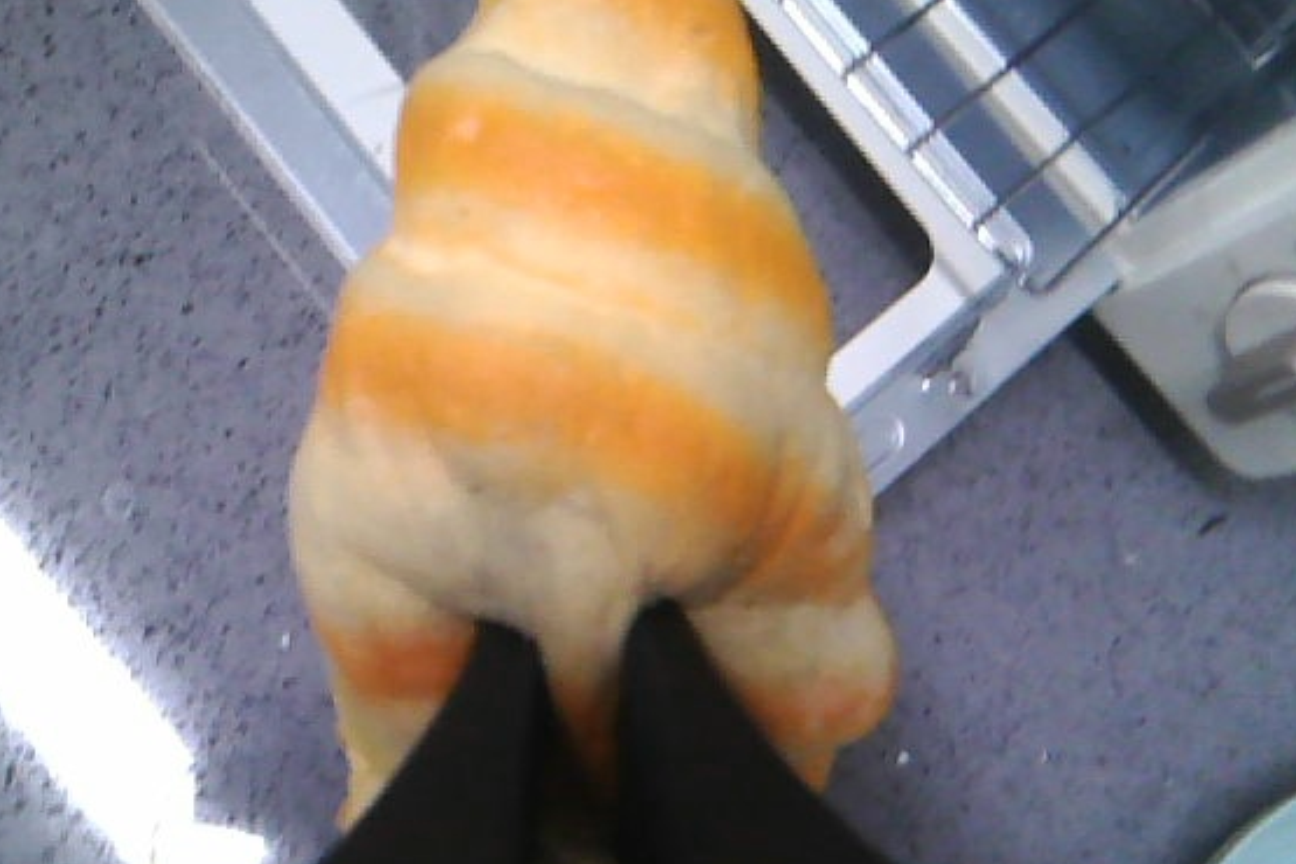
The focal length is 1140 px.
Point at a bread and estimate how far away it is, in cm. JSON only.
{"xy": [573, 421], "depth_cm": 10.9}
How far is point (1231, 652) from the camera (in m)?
0.337
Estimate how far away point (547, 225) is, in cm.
11.6
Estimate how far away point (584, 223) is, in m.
0.116
